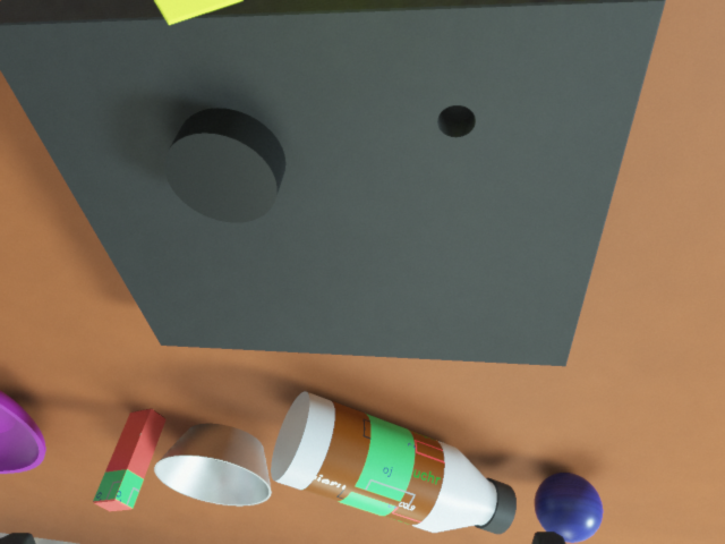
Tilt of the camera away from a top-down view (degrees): 49
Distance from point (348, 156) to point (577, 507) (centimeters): 26.8
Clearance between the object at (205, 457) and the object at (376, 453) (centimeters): 3.2
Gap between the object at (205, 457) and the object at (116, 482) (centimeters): 0.5
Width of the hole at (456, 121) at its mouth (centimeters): 1.1
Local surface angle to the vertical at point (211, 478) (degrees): 23
